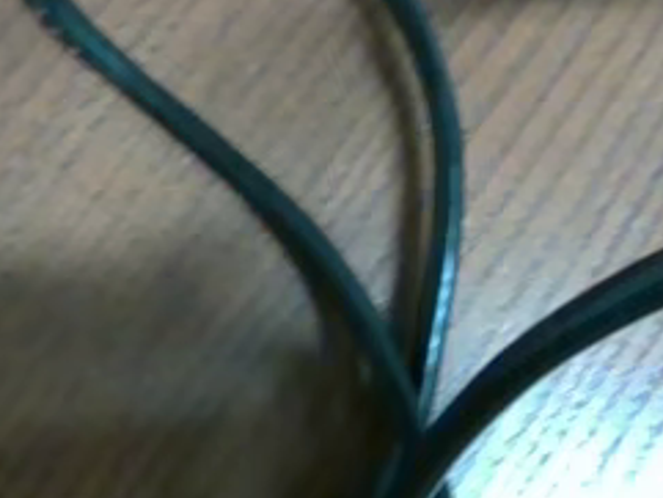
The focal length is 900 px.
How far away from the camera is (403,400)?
0.131 metres

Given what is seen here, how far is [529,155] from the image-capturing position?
0.144 m

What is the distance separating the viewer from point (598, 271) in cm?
14.4

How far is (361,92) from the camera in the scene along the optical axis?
0.138m

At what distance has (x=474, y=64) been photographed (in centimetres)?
14.3

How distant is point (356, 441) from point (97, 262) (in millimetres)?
46

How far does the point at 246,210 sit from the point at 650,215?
0.213 ft

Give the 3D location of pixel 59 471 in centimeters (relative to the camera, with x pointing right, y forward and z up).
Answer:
(-3.8, 12.2, -3.1)

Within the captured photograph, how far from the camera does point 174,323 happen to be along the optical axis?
12.8cm

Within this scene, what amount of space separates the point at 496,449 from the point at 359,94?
0.057 metres

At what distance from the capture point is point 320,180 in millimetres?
136

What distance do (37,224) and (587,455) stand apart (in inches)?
3.51

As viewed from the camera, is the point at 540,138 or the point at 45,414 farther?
the point at 540,138

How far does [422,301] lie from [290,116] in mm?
34

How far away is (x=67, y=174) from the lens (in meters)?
0.127

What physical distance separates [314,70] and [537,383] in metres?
0.058

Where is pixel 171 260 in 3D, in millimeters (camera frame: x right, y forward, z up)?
(-24, 129, -2)

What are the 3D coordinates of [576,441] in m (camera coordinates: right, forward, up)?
(0.037, 0.140, -0.029)

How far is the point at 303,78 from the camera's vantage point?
0.448 feet
